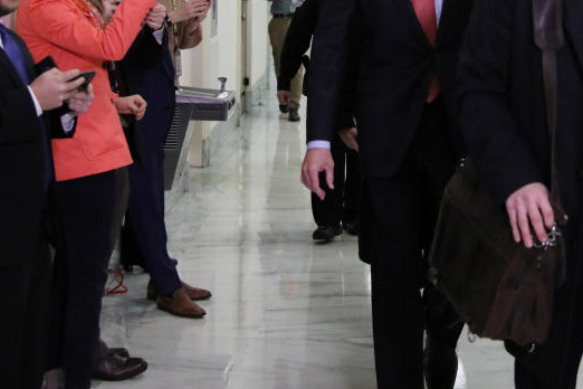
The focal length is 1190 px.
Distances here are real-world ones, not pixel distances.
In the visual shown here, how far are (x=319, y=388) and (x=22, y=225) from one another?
1.65m

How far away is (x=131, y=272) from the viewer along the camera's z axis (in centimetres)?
558

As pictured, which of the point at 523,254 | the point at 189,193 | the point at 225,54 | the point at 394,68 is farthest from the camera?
the point at 225,54

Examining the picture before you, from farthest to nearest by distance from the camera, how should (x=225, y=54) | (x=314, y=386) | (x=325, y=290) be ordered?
(x=225, y=54)
(x=325, y=290)
(x=314, y=386)

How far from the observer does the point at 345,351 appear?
4.53 m

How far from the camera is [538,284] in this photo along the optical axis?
2.51 meters

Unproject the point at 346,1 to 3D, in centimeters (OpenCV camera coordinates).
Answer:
(16, -54, 336)

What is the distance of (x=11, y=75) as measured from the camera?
9.11 feet

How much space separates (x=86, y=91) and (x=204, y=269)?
105 inches

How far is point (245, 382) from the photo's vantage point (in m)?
4.15

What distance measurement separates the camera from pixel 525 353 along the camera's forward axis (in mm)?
2672

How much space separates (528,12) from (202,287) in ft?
9.99

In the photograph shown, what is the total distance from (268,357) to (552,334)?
1954mm

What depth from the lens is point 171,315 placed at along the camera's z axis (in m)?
4.92

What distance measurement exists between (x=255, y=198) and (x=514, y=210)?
5.05 metres

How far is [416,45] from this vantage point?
3274 mm

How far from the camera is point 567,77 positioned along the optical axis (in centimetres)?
254

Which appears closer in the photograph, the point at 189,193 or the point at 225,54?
the point at 189,193

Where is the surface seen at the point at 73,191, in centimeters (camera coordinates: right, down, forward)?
(-64, -1, 348)

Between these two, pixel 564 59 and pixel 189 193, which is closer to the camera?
pixel 564 59

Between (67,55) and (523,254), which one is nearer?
(523,254)

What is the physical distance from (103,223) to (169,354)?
3.35ft

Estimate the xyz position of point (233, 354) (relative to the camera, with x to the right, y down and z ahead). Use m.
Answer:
(-0.21, 0.59, 4.45)
